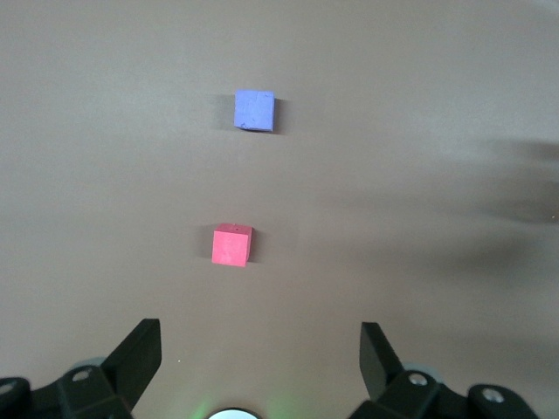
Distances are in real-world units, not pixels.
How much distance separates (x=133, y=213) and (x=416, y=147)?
0.537 m

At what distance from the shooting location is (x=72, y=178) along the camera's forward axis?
0.626 metres

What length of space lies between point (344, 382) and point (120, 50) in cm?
76.2

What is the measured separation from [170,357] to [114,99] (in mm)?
512

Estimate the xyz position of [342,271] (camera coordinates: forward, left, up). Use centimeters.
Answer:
(65.1, -11.6, -11.3)

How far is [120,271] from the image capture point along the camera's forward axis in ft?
2.160

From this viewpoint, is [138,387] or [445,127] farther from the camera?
[445,127]

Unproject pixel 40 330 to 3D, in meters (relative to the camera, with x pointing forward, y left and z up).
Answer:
(0.683, 0.492, -0.239)

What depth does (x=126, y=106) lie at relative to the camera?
23.64 inches

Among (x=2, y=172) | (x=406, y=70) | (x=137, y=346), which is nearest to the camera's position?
(x=137, y=346)

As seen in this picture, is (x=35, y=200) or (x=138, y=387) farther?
(x=35, y=200)

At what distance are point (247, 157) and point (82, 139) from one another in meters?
0.303

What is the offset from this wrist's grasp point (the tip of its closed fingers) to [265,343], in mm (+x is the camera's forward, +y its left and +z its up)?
(517, 24, -200)

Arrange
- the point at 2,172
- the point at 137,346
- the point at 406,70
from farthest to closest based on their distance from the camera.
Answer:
the point at 2,172 > the point at 406,70 > the point at 137,346

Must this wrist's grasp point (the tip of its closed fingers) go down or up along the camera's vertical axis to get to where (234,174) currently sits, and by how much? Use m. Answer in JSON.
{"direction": "up", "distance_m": 0.134}

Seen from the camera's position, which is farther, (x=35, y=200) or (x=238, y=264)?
(x=35, y=200)

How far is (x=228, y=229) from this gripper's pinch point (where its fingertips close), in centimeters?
45.0

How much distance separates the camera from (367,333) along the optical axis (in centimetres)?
14.3

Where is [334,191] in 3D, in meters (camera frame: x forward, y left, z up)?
(0.624, -0.097, 0.040)

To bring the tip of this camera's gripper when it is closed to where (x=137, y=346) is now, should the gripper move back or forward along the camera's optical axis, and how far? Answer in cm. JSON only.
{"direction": "back", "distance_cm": 3.8}

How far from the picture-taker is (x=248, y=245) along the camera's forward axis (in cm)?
59.3

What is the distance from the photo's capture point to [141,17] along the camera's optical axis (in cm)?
57.3

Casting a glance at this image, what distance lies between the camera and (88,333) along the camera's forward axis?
684mm

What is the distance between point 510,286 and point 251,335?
51.5cm

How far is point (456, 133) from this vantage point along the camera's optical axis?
60.2 cm

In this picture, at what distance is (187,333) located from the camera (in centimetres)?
68.1

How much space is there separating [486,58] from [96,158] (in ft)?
2.346
